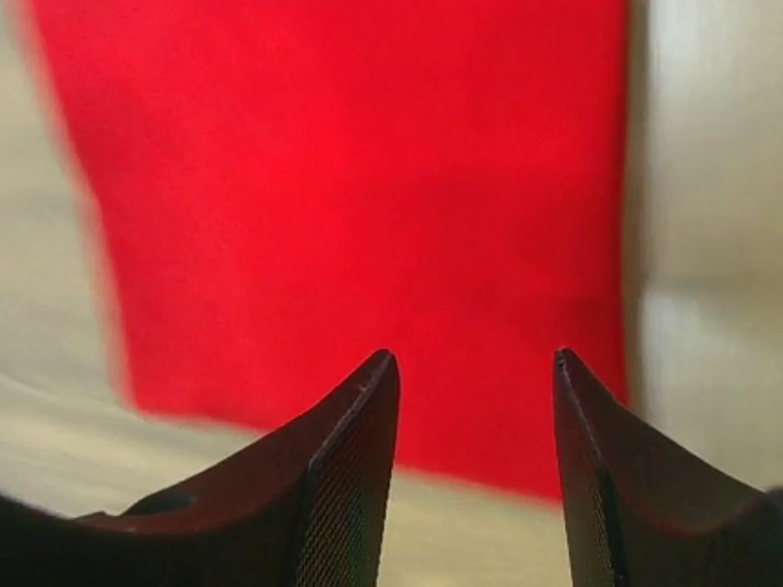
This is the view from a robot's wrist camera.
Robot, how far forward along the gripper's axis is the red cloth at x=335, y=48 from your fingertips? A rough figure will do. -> around 89 millimetres
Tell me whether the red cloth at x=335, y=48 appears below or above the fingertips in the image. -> above
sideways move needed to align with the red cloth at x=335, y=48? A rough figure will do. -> 38 millimetres left
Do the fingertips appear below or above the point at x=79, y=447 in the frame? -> above
